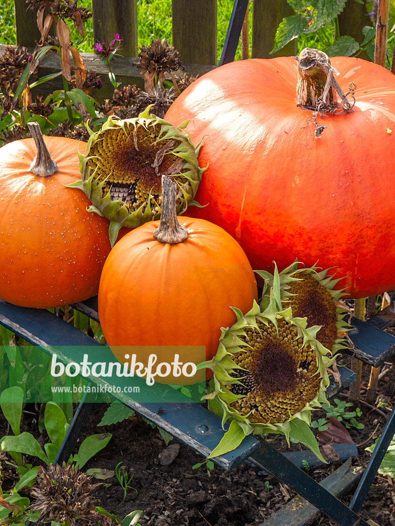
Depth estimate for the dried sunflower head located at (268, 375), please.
37.9in
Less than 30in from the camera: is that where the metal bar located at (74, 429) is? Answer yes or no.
no
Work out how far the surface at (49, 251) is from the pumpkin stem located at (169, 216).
7.9in
